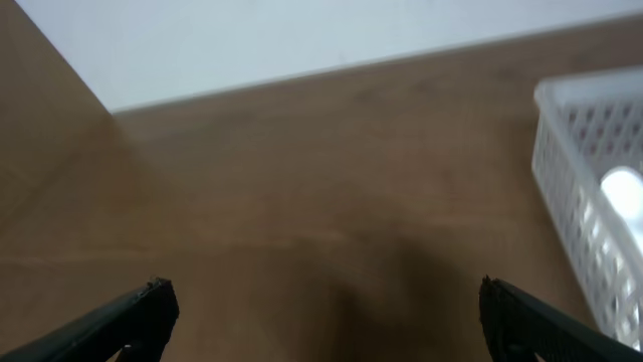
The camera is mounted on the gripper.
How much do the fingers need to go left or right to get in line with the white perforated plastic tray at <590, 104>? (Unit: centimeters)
My estimate is 22.5cm right.

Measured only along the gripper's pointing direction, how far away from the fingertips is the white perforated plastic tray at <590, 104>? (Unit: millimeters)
The white perforated plastic tray at <590, 104>: 204mm.

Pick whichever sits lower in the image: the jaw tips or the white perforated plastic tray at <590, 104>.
The jaw tips are lower in the image.

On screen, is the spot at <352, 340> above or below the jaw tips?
In the photo, the spot at <352, 340> is below the jaw tips.

